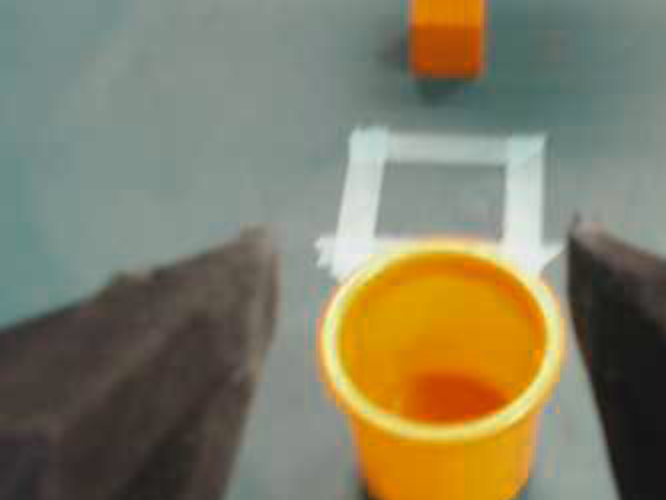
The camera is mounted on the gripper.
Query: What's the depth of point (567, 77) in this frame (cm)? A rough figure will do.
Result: The depth is 43 cm.
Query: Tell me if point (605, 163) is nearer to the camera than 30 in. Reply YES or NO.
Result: YES
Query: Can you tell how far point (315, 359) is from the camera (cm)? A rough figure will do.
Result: That's 35 cm.
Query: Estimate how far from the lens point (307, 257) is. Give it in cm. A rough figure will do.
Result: It's about 38 cm away.
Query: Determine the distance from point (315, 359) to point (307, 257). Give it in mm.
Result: About 37 mm.
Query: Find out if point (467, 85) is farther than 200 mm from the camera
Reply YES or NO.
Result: YES
